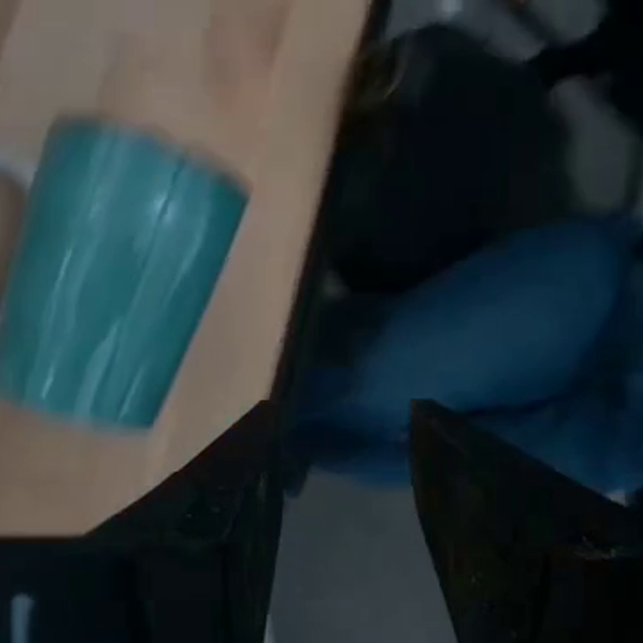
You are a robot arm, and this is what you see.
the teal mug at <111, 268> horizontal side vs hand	left
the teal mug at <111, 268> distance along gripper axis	13.2 centimeters
